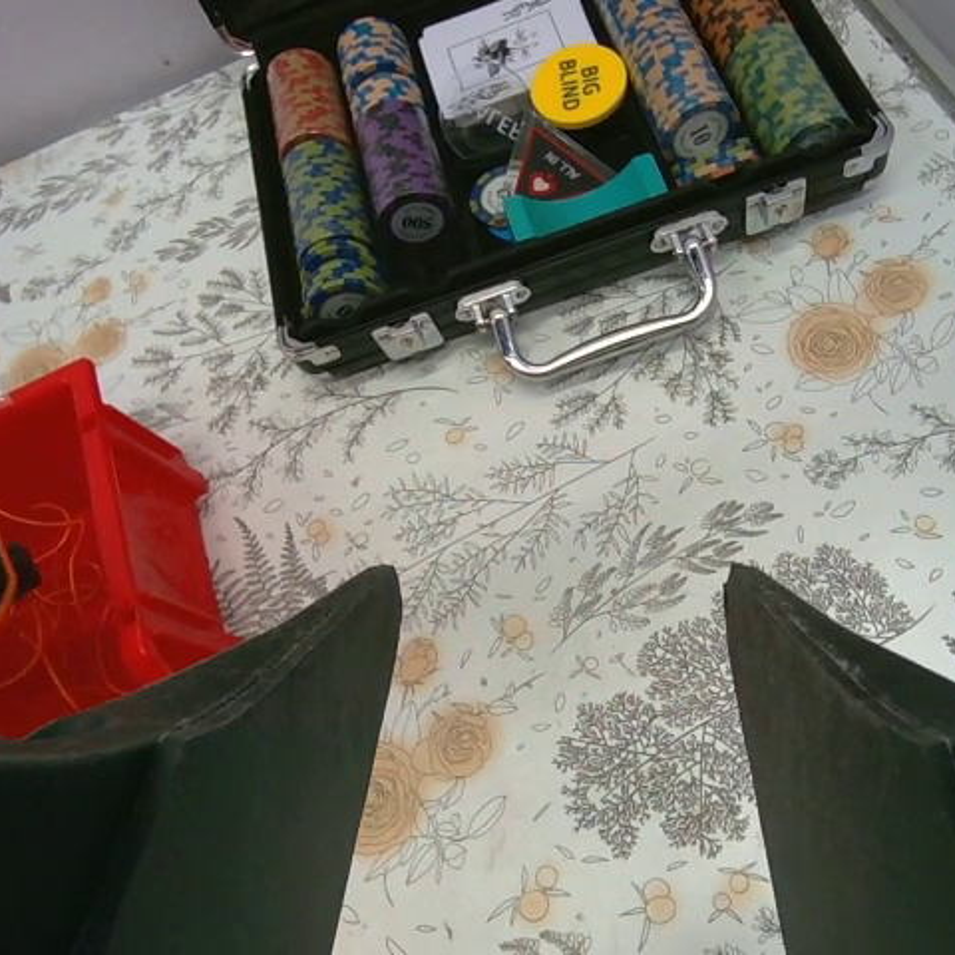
The TCP must translate sideways to align with the red box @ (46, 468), by 243 millimeters left.
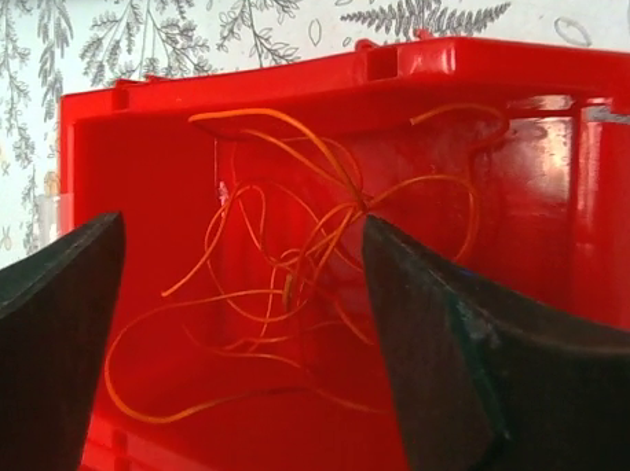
The TCP must translate sideways to align with the red tray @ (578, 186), by 82 millimeters right.
